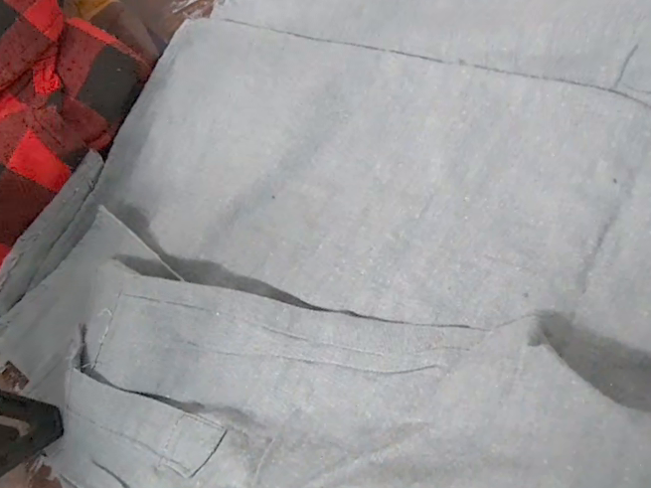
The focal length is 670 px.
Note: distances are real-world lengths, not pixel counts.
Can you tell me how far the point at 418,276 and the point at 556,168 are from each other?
0.257 feet

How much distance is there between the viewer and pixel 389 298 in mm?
312

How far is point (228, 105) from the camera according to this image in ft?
1.41

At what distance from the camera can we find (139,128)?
0.45 metres

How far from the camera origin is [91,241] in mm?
417

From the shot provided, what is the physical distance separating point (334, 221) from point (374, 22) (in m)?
0.13

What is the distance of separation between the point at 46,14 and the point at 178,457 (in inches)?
11.02

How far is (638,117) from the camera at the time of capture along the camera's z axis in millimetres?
288

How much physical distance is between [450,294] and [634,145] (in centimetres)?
10.2

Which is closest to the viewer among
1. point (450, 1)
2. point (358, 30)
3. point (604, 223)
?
point (604, 223)

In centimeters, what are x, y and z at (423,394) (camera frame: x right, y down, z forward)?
(4.2, 5.9, 27.3)

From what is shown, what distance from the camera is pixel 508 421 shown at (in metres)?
0.23

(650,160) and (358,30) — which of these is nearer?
(650,160)

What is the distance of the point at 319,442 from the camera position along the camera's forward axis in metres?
0.28

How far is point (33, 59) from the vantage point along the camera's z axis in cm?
45.1

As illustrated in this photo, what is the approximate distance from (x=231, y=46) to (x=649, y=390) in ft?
1.06

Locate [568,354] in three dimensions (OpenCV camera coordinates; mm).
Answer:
(97, 41, 254)

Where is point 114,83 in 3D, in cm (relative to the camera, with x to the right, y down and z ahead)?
(-12.4, -9.0, 44.1)

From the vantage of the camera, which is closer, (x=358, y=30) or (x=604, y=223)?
(x=604, y=223)

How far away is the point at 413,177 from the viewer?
0.34 metres

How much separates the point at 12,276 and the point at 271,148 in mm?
161

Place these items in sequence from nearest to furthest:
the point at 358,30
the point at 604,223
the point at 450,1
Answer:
1. the point at 604,223
2. the point at 450,1
3. the point at 358,30
